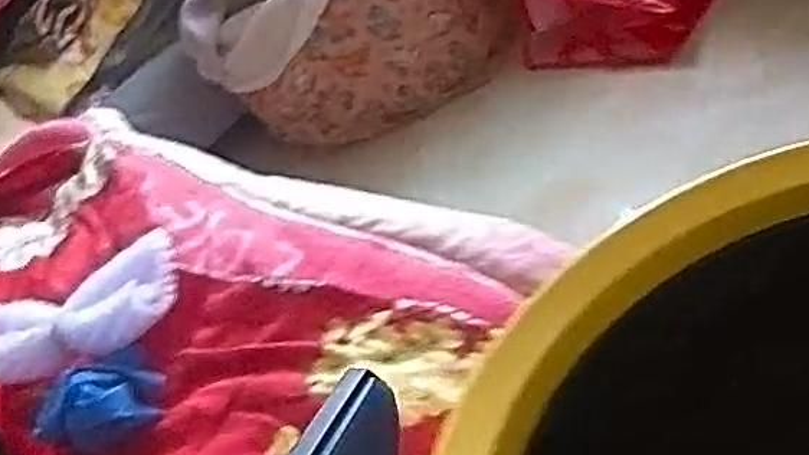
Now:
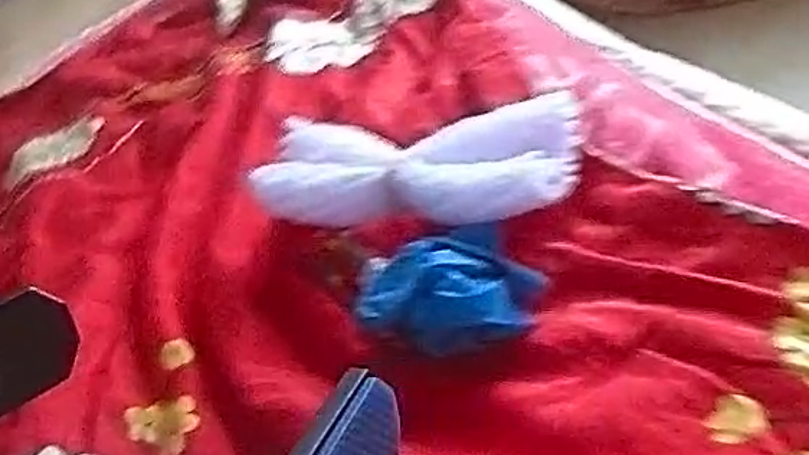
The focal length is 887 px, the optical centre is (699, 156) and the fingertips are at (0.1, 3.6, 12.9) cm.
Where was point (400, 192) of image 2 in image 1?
[63, 340]
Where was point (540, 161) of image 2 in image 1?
[140, 287]
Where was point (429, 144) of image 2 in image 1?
[77, 296]
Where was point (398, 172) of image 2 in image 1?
[58, 324]
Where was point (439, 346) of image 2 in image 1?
[89, 444]
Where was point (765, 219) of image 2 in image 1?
[305, 288]
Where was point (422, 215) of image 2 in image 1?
[81, 354]
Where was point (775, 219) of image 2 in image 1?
[312, 285]
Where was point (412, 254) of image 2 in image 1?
[62, 381]
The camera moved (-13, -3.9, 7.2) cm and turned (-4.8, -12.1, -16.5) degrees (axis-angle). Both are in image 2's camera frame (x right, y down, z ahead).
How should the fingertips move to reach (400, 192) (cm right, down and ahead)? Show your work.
In image 1: (63, 340)
Lens distortion: too large to triangulate
Estimated depth ~ 35.9 cm
Right of the camera ~ -12.6 cm
Down from the camera ~ 1.5 cm
Offset = (right, down, depth) - fingertips = (-12.6, 1.5, 35.9) - (0.1, 3.6, 12.9) = (-12.7, -2.1, 23.0) cm
Between the fingers? no
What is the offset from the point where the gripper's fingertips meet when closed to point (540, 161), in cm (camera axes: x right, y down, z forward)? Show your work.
In image 1: (140, 287)
Lens distortion: too large to triangulate
Estimated depth ~ 34.0 cm
Right of the camera = (x - centre x) * depth / focal length = (540 - 699) * 34.0 / 887 = -6.1 cm
Down from the camera = (y - centre y) * depth / focal length = (161 - 156) * 34.0 / 887 = 0.2 cm
Offset = (right, down, depth) - fingertips = (-6.1, 0.2, 34.0) - (0.1, 3.6, 12.9) = (-6.2, -3.4, 21.1) cm
Between the fingers? no
